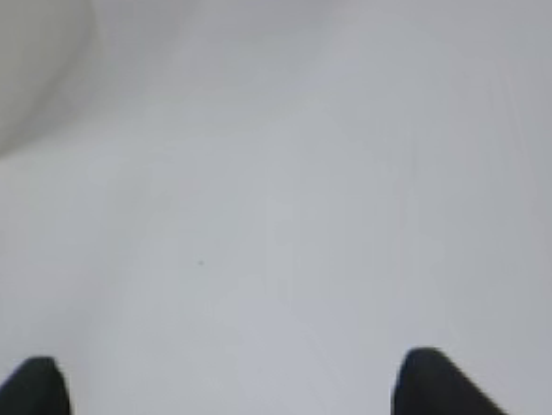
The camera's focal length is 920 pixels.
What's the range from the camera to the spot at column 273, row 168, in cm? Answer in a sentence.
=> Its depth is about 44 cm.
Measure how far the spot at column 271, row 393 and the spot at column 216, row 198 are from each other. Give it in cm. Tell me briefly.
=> Roughly 10 cm.
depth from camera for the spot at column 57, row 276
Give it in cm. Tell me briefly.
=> 40 cm from the camera.
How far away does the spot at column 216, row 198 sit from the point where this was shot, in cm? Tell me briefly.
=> 43 cm from the camera.
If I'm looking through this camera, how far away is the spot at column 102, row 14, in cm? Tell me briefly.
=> Somewhere near 50 cm.
